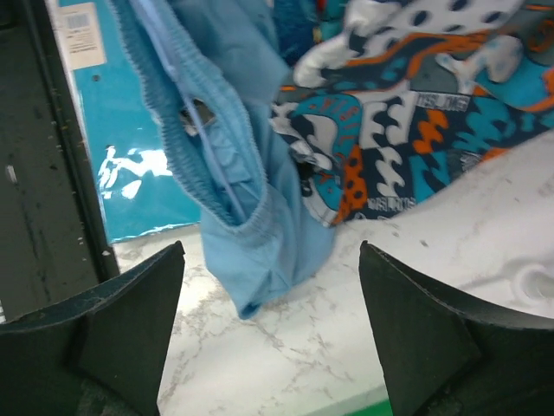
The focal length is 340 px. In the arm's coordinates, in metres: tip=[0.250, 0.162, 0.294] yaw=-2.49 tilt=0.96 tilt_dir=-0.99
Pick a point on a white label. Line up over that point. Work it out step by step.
White label: pixel (80, 17)
Spot straight below the gripper: (253, 247)
Gap right in the picture ≈ -0.206 m
Gap up in the picture ≈ 0.276 m
Picture right, in the arm's axes = (cos(yaw), sin(yaw)) = (cos(-2.49), sin(-2.49)) = (-0.795, -0.606)
Picture up, in the arm's axes = (-sin(yaw), cos(yaw)) = (0.606, -0.795)
Move = gap right · picture right + gap up · picture up = -0.206 · (-0.795, -0.606) + 0.276 · (0.606, -0.795) = (0.331, -0.095) m
Goal = tip + move = (0.250, 0.162) + (0.331, -0.095) = (0.581, 0.067) m
Length of the move = √(0.331² + (-0.095)²) = 0.344 m
Lined up to begin with (within 0.02 m)? 0.344 ≥ 0.02, so no
